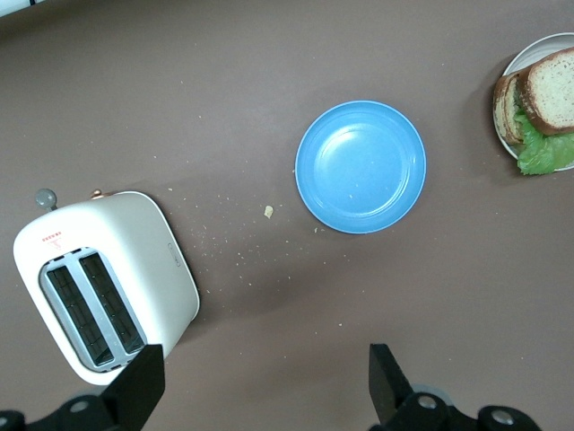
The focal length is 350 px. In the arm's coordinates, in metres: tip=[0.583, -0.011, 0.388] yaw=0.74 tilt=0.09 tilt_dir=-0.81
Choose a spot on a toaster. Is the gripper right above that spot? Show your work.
Toaster: pixel (102, 267)
Going straight down, the gripper lands at: (283, 214)
Error right in the picture ≈ -0.224 m
Error up in the picture ≈ -0.041 m
Picture right, in the arm's axes = (cos(yaw), sin(yaw)) = (cos(0.74), sin(0.74)) = (0.738, 0.674)
Picture up, in the arm's axes = (-sin(yaw), cos(yaw)) = (-0.674, 0.738)
Move = error right × picture right + error up × picture up = -0.224 × (0.738, 0.674) + (-0.041) × (-0.674, 0.738) = (-0.138, -0.181) m
Goal = tip + move = (0.583, -0.011) + (-0.138, -0.181) = (0.445, -0.192) m
Length of the move = √((-0.138)² + (-0.181)²) = 0.228 m
Lined up (within 0.02 m)? 0.228 ≥ 0.02, so no
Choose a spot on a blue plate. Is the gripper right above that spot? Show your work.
Blue plate: pixel (361, 161)
Going straight down, the gripper lands at: (283, 214)
Error right in the picture ≈ 0.124 m
Error up in the picture ≈ 0.082 m
Picture right, in the arm's axes = (cos(yaw), sin(yaw)) = (cos(0.74), sin(0.74)) = (0.738, 0.674)
Picture up, in the arm's axes = (-sin(yaw), cos(yaw)) = (-0.674, 0.738)
Move = error right × picture right + error up × picture up = 0.124 × (0.738, 0.674) + 0.082 × (-0.674, 0.738) = (0.036, 0.144) m
Goal = tip + move = (0.583, -0.011) + (0.036, 0.144) = (0.619, 0.133) m
Length of the move = √(0.036² + 0.144²) = 0.148 m
Lined up (within 0.02 m)? 0.148 ≥ 0.02, so no
